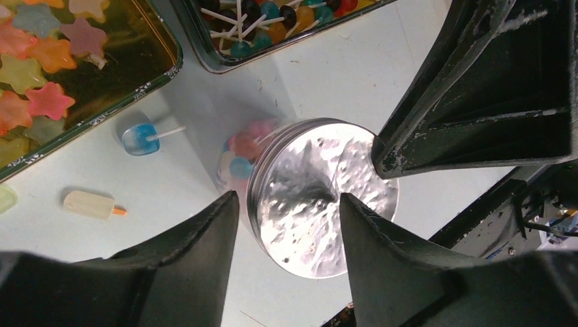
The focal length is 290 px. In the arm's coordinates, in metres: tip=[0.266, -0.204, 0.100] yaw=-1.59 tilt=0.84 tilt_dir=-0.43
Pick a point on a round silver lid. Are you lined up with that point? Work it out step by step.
Round silver lid: at (313, 165)
Spot straight below the gripper: (286, 198)
Gap right in the picture ≈ 0.013 m
Gap up in the picture ≈ 0.017 m
Picture right, in the arm's axes = (cos(yaw), sin(yaw)) = (cos(-1.59), sin(-1.59)) = (-0.019, -1.000)
Picture up, in the arm's axes = (-sin(yaw), cos(yaw)) = (1.000, -0.019)
Move = gap right × picture right + gap up × picture up = 0.013 × (-0.019, -1.000) + 0.017 × (1.000, -0.019) = (0.017, -0.013) m
New position = tip + move = (0.266, -0.204) + (0.017, -0.013) = (0.283, -0.217) m
Distance to move = √(0.017² + (-0.013)²) = 0.021 m
Lined up (within 0.02 m)? 0.021 ≥ 0.02, so no
